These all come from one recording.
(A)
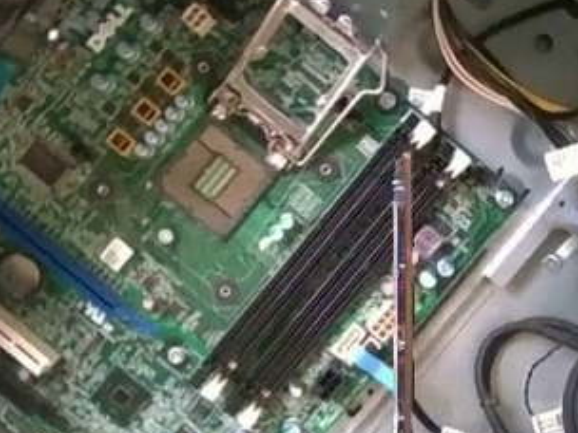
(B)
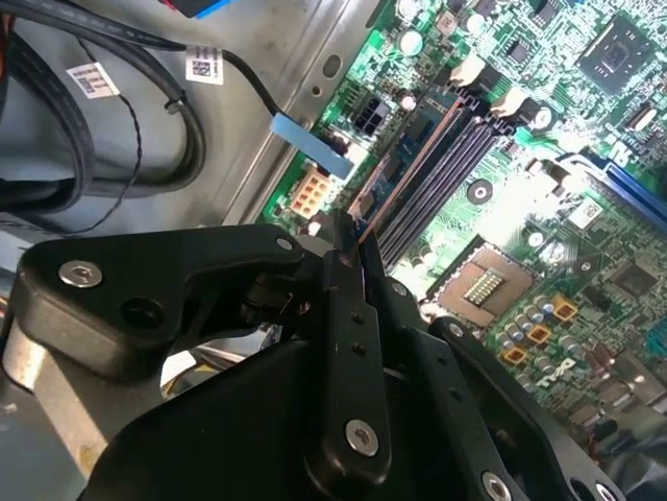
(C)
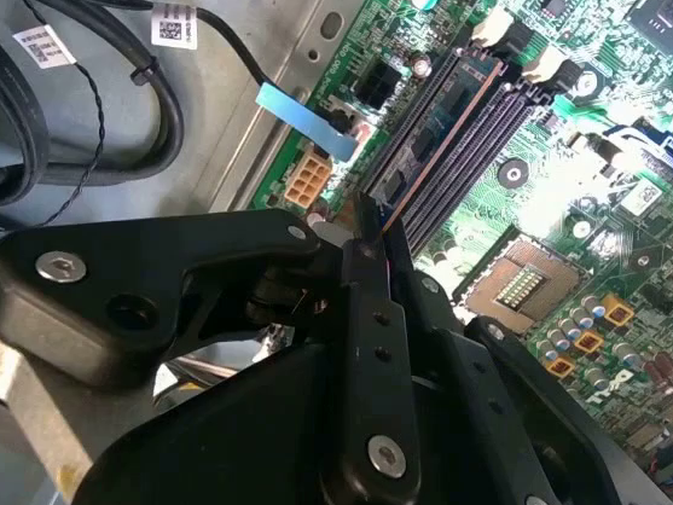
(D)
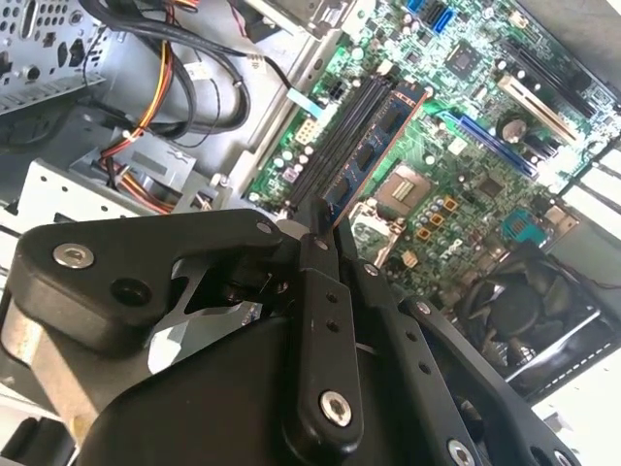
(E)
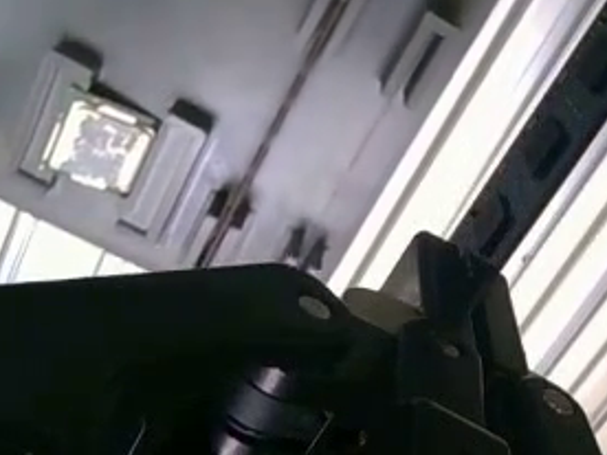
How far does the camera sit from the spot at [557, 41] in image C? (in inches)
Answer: 6.1
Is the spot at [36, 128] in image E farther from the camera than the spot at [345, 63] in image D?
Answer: Yes.
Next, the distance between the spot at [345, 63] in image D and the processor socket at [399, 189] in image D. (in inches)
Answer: 4.7
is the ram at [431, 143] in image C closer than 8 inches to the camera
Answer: Yes.
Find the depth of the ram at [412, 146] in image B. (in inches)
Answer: 6.7
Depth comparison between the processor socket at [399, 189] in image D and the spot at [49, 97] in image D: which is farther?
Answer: processor socket at [399, 189] in image D
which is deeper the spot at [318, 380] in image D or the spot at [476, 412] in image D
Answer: spot at [476, 412] in image D
